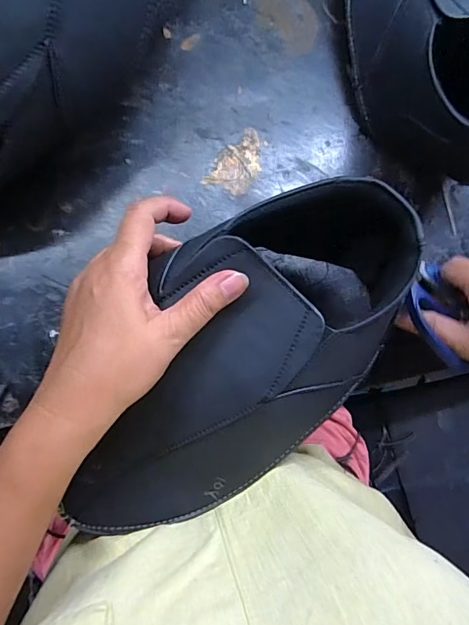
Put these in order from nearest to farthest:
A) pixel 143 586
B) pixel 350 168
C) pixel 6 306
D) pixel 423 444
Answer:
pixel 143 586 < pixel 6 306 < pixel 350 168 < pixel 423 444

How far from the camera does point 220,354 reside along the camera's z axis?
0.28 meters

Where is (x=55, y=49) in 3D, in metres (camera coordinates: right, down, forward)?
(-0.103, -0.149, 0.266)

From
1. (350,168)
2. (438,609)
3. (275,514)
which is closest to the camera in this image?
(438,609)

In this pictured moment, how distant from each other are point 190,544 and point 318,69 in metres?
0.40

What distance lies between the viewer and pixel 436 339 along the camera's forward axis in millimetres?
337

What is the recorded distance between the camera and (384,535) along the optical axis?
237 millimetres

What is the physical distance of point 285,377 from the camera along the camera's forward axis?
0.918 feet

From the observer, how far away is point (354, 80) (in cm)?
39.5

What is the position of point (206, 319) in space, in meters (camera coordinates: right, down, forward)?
(-0.017, 0.006, 0.264)

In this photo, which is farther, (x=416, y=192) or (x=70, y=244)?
(x=416, y=192)

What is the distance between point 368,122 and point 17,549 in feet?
1.36

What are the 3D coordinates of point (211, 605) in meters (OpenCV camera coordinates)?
(-0.012, 0.150, 0.211)

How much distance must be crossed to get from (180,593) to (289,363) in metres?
0.14

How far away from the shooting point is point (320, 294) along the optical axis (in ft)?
1.25

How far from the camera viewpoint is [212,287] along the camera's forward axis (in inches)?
10.33

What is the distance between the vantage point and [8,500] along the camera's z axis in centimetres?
22.9

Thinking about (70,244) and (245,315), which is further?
(70,244)

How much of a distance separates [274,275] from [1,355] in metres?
0.22

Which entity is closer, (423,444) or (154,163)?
(154,163)

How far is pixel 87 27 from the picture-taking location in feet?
0.89

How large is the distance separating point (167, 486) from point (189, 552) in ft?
0.17

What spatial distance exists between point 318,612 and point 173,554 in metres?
0.10
